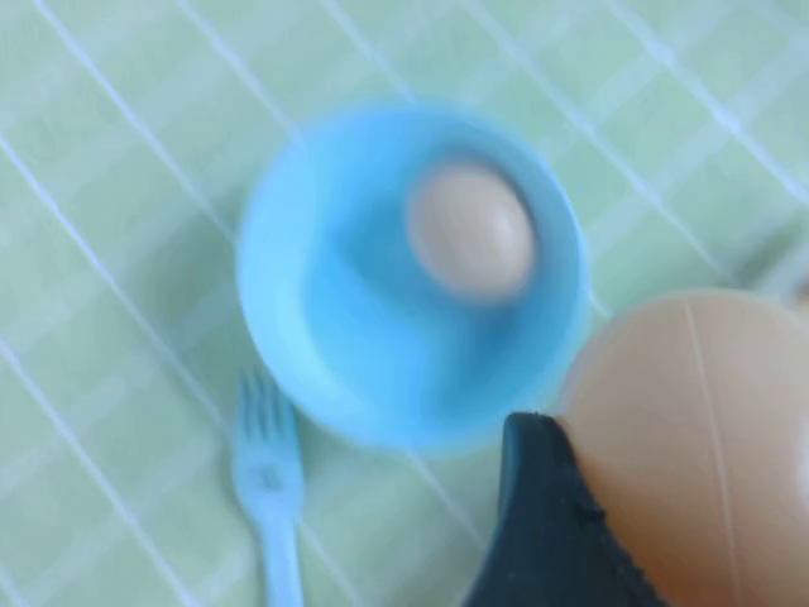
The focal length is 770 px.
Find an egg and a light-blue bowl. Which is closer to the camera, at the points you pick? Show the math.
Egg: pixel (470, 228), depth ~ 27.6 cm
Light-blue bowl: pixel (395, 363), depth ~ 30.6 cm
Depths: 27.6 < 30.6
Closer: egg
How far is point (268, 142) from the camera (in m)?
0.334
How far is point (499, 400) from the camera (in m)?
0.279
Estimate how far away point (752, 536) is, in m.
0.094
